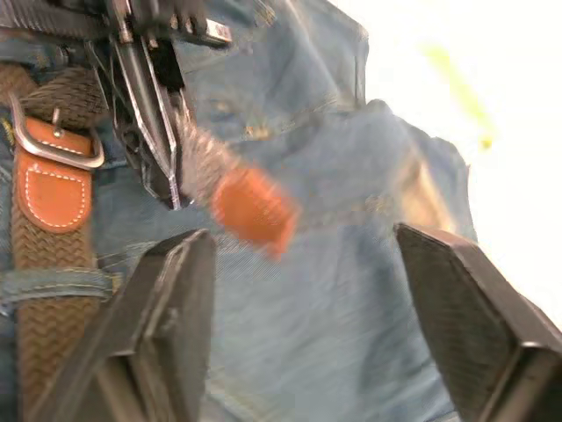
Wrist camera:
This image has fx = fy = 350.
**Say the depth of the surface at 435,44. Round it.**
20 in

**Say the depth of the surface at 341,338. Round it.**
8 in

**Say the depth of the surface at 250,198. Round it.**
5 in

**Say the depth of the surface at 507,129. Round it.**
17 in

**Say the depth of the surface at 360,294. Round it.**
9 in

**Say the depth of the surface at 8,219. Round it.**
6 in

